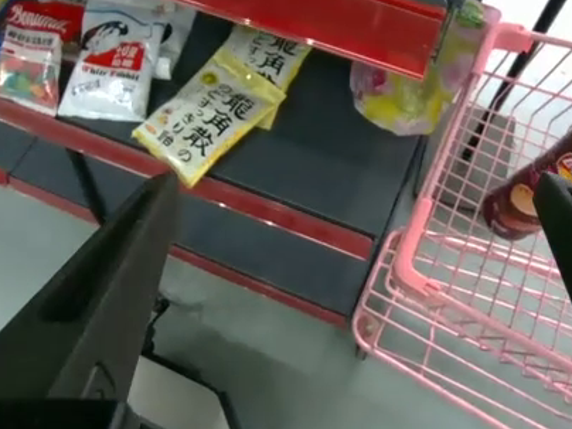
pixel of the yellow bag ... (x=222, y=109)
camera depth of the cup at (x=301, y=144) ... no cup visible
